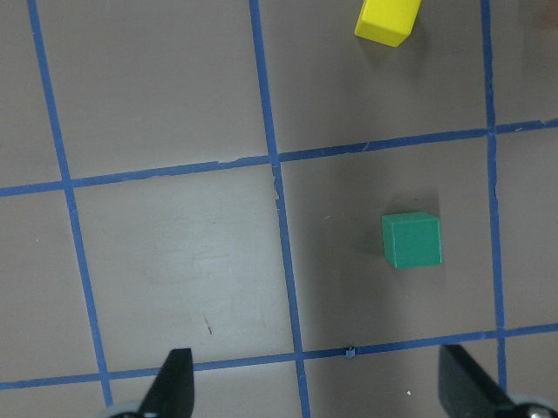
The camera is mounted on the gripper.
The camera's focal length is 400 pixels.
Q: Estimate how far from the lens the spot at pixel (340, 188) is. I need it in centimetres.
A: 45.8 centimetres.
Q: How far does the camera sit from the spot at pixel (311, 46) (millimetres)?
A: 437 millimetres.
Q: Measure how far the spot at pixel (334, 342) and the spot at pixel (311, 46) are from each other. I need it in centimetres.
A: 34.2 centimetres.
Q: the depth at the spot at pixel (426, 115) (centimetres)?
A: 44.5 centimetres.
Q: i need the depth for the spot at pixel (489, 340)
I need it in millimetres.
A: 480 millimetres.
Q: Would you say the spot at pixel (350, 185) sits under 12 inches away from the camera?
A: No.
